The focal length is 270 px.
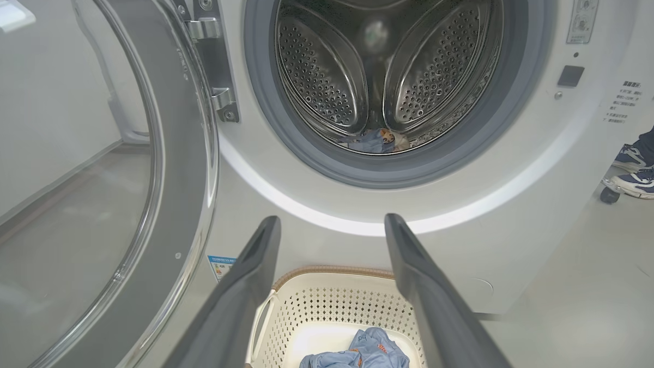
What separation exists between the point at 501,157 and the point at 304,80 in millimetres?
382

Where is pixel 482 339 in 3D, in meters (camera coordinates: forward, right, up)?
(0.057, 0.033, -0.033)

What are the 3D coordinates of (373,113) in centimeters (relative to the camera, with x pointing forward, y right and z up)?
(60.9, 10.6, 16.1)

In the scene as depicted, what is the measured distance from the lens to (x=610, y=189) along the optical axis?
0.875 metres

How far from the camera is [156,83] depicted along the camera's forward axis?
0.187m

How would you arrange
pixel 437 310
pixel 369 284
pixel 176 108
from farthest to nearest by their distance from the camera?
1. pixel 369 284
2. pixel 176 108
3. pixel 437 310

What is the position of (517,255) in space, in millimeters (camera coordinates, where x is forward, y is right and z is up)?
(409, 293, -110)

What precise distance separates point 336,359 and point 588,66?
19.71 inches

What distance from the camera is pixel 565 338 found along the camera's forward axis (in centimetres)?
50.7

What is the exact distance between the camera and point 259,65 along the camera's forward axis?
30.3cm

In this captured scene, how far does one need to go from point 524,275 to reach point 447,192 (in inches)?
8.51

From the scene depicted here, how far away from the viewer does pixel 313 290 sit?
47.0 cm

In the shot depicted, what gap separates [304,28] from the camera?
521 mm

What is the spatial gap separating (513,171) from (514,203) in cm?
4.3

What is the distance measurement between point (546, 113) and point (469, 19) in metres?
0.300

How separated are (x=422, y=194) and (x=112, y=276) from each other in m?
0.360

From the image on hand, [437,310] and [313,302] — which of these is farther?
[313,302]

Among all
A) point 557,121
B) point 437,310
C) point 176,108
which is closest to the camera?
point 437,310

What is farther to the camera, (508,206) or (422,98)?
(422,98)

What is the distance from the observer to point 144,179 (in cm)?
23.4

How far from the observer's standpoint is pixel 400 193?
38.6 centimetres

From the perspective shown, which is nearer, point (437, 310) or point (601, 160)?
point (437, 310)

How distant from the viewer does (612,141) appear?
293mm
